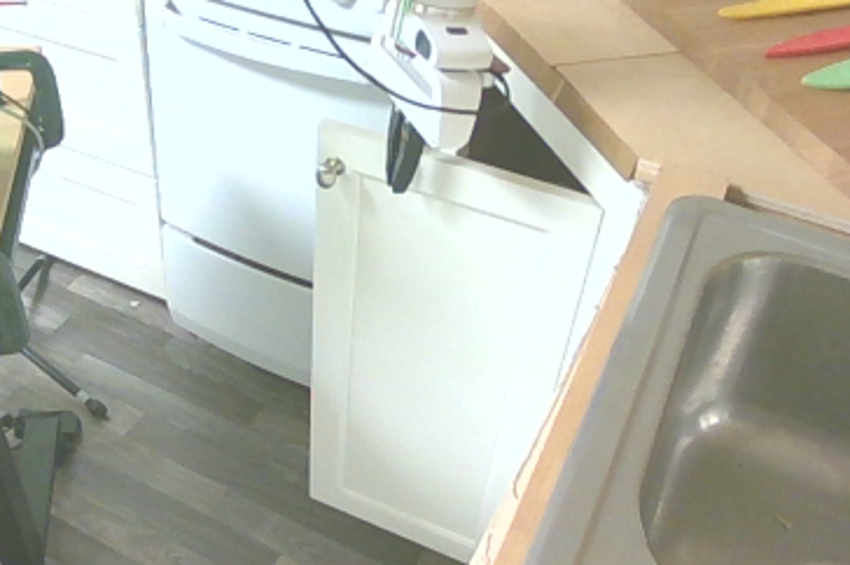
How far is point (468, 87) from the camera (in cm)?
86.5
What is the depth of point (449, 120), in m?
0.87
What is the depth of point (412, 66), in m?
0.93
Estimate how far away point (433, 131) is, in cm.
88.3
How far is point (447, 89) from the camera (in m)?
0.86
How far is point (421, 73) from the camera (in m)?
0.91
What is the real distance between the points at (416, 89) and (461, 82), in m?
0.07
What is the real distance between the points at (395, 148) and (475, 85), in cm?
14.8
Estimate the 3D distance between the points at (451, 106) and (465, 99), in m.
0.01
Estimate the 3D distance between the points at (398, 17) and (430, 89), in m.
0.08
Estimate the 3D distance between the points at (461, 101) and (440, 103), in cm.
2.1
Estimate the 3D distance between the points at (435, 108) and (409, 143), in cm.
10.6
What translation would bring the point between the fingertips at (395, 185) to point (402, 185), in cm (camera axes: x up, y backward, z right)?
0.0, 0.8, 0.7
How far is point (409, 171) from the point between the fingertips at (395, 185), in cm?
2.8
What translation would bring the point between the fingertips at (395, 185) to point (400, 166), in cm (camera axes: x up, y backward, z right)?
1.9, 2.8, 0.3
